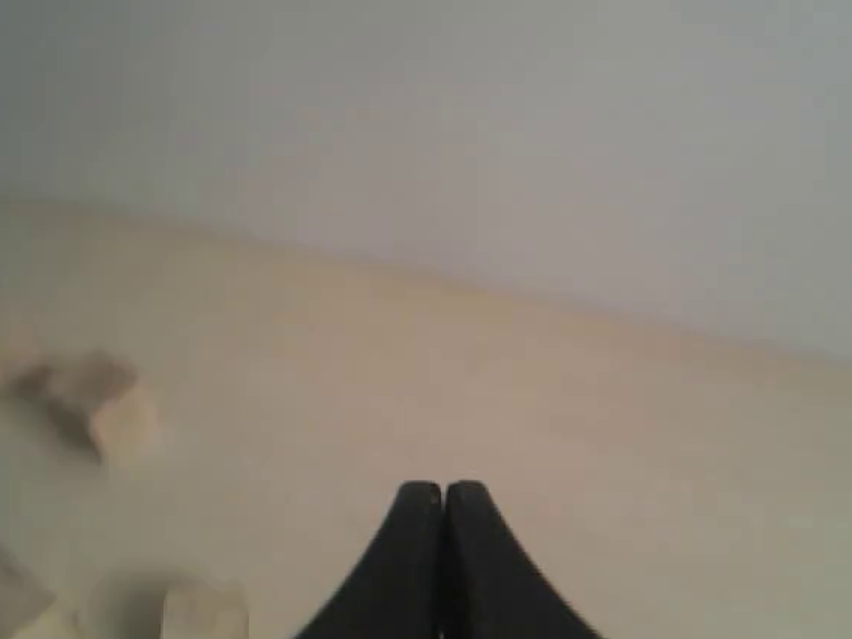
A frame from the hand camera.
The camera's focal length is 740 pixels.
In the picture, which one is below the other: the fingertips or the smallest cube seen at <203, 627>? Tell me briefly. In the picture, the smallest cube seen at <203, 627> is below the fingertips.
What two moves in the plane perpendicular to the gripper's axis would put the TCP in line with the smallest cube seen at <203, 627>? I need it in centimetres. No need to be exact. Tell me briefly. You'd move 13cm left and 23cm down.
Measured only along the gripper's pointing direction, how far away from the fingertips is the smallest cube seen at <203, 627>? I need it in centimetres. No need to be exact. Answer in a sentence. The approach depth from the fingertips to the smallest cube seen at <203, 627> is about 23cm.
